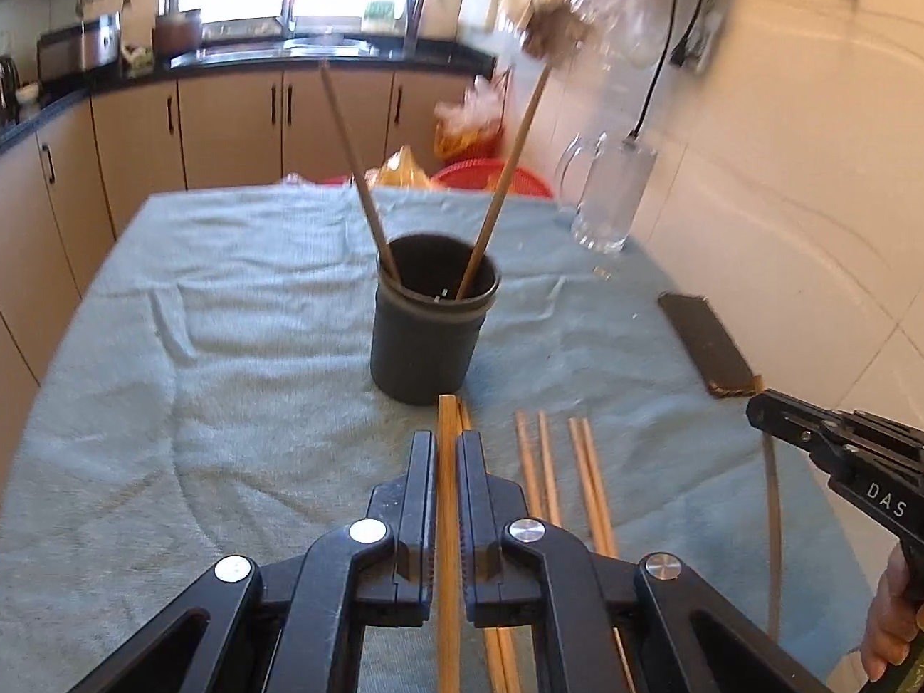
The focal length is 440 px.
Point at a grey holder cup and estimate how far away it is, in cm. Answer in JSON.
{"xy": [424, 333], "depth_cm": 27.2}
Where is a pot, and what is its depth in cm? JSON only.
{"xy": [175, 31], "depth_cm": 114.7}
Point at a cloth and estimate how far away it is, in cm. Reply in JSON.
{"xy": [211, 414], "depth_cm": 27.6}
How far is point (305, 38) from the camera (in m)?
1.38
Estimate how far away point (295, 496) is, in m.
0.25
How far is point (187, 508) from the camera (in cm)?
22.0
